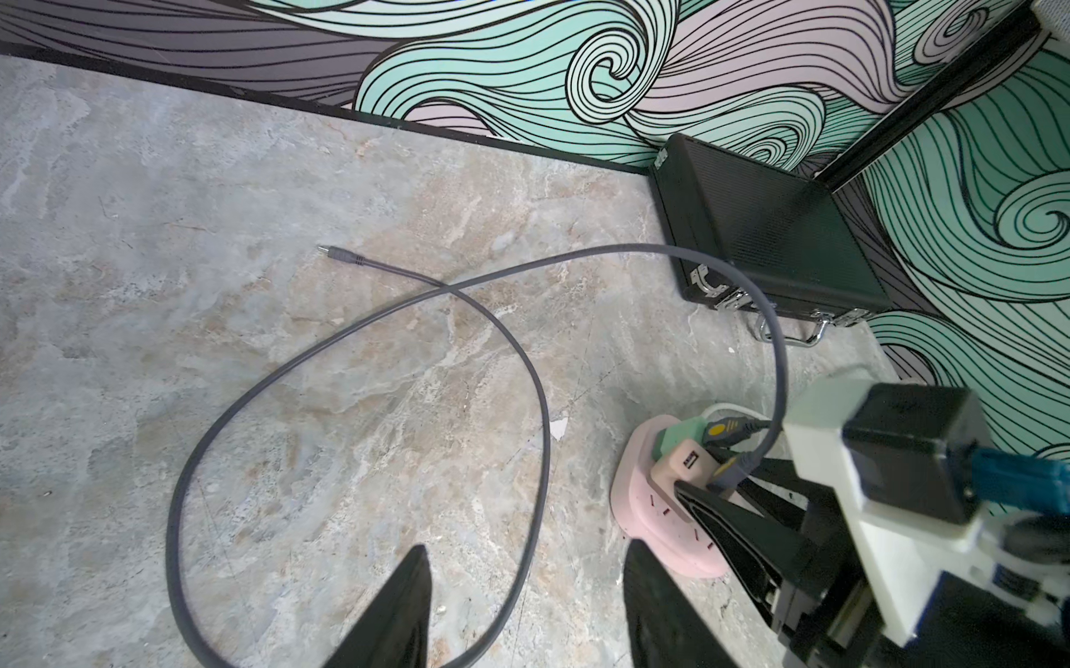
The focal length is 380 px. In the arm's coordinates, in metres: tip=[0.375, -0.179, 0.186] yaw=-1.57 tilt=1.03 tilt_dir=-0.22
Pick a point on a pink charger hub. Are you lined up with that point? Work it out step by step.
Pink charger hub: pixel (655, 521)
Where the gripper would land if lowered straight down: (433, 563)
Offset right in the picture ≈ 0.154 m
Offset up in the picture ≈ 0.025 m
Picture right, in the arm's axes = (cos(yaw), sin(yaw)) = (cos(-1.57), sin(-1.57)) = (0.001, -1.000)
Picture up, in the arm's axes = (-sin(yaw), cos(yaw)) = (1.000, 0.001)
Move = offset right × picture right + offset up × picture up = 0.154 × (0.001, -1.000) + 0.025 × (1.000, 0.001) = (0.025, -0.154) m
Goal = tip + move = (0.375, -0.179) + (0.025, -0.154) = (0.400, -0.333) m
Distance to move = √(0.025² + (-0.154)²) = 0.156 m
Lined up (within 0.02 m)? 0.156 ≥ 0.02, so no
